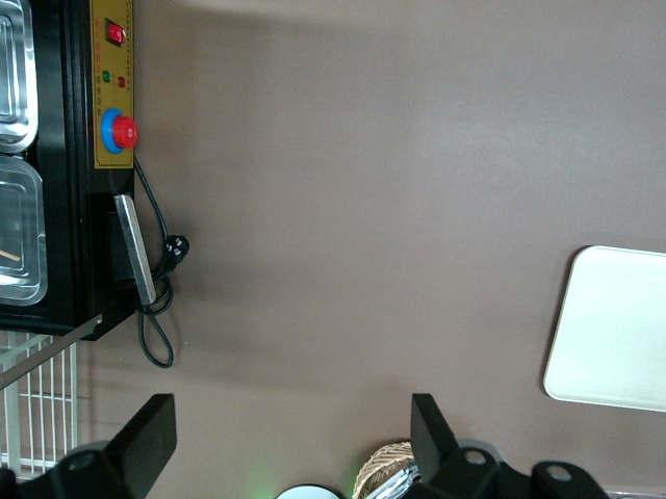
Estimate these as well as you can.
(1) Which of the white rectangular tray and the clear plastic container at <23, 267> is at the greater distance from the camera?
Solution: the white rectangular tray
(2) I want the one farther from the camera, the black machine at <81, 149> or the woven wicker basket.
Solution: the woven wicker basket
